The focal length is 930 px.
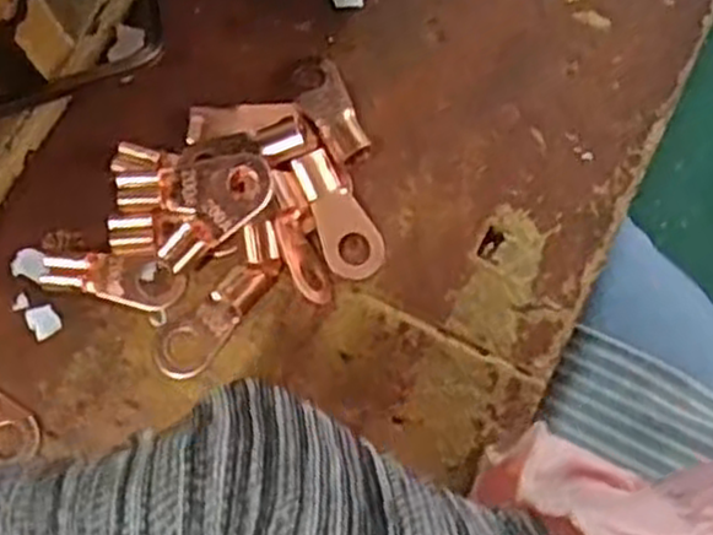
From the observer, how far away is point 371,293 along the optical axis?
0.284 metres

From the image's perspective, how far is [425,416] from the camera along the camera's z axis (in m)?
0.275

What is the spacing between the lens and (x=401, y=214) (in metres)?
0.288

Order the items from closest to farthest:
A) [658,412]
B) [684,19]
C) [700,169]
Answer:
[684,19] < [658,412] < [700,169]

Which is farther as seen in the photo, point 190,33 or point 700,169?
point 700,169

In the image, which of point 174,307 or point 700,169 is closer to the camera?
point 174,307

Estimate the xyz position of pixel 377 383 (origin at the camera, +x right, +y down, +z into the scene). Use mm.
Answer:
(6, 34, 278)

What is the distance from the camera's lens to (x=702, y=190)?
0.990m

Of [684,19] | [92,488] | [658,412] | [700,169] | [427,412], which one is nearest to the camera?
[92,488]

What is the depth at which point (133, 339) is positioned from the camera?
28.1cm

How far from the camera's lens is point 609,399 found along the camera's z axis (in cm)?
47.1

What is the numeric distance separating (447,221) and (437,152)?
23 millimetres

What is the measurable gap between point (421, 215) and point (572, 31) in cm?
8.0

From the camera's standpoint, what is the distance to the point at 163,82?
29.9 cm

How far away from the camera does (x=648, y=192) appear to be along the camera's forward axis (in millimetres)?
1005

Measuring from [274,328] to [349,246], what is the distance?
0.034m

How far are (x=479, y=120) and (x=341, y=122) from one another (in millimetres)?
44

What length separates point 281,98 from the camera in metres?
0.296

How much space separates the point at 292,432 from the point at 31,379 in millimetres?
148

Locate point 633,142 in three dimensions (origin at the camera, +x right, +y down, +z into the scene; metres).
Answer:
(0.088, -0.039, 0.294)

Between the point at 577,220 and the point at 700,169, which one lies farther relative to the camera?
the point at 700,169

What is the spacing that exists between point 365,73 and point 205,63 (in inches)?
2.01

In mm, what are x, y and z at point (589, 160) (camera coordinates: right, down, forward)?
(73, -34, 292)
